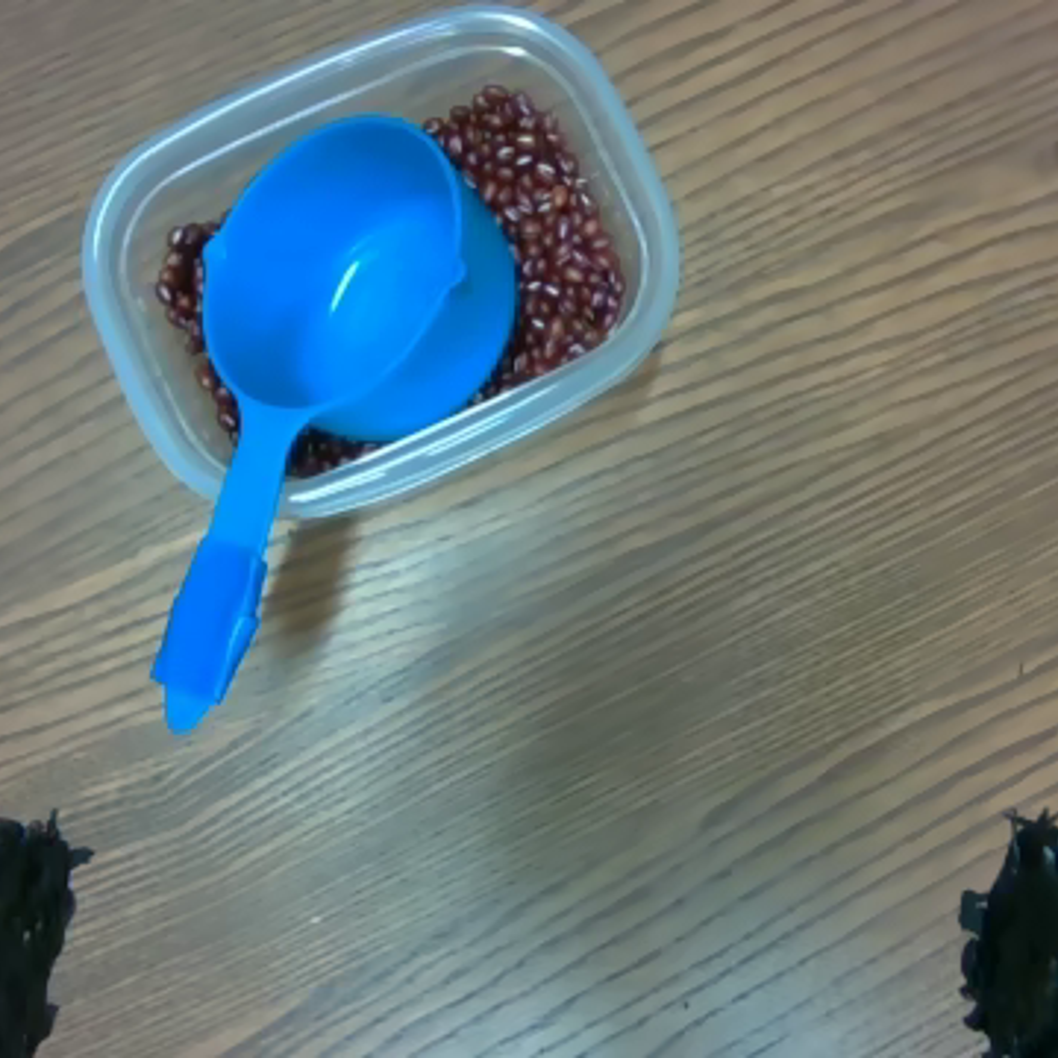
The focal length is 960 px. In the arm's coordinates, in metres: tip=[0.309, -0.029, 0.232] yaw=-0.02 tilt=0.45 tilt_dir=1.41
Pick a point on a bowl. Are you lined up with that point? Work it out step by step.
Bowl: at (409, 72)
Going straight down, the gripper lands at: (492, 637)
Error right in the image ≈ -0.026 m
Error up in the image ≈ 0.169 m
Image right, in the arm's axes = (cos(yaw), sin(yaw)) = (cos(-0.02), sin(-0.02)) = (1.000, -0.020)
Image up, in the arm's axes = (-sin(yaw), cos(yaw)) = (0.020, 1.000)
Move = error right × image right + error up × image up = -0.026 × (1.000, -0.020) + 0.169 × (0.020, 1.000) = (-0.023, 0.170) m
Target = tip + move = (0.309, -0.029) + (-0.023, 0.170) = (0.286, 0.141) m
Distance to move = √((-0.023)² + 0.170²) = 0.172 m
Lined up (within 0.02 m)? 0.172 ≥ 0.02, so no
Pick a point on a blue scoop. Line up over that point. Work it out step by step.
Blue scoop: at (357, 251)
Going straight down, the gripper lands at: (492, 637)
Error right in the image ≈ -0.043 m
Error up in the image ≈ 0.121 m
Image right, in the arm's axes = (cos(yaw), sin(yaw)) = (cos(-0.02), sin(-0.02)) = (1.000, -0.020)
Image up, in the arm's axes = (-sin(yaw), cos(yaw)) = (0.020, 1.000)
Move = error right × image right + error up × image up = -0.043 × (1.000, -0.020) + 0.121 × (0.020, 1.000) = (-0.041, 0.122) m
Target = tip + move = (0.309, -0.029) + (-0.041, 0.122) = (0.268, 0.093) m
Distance to move = √((-0.041)² + 0.122²) = 0.129 m
Lined up already (within 0.02 m)? 0.129 ≥ 0.02, so no
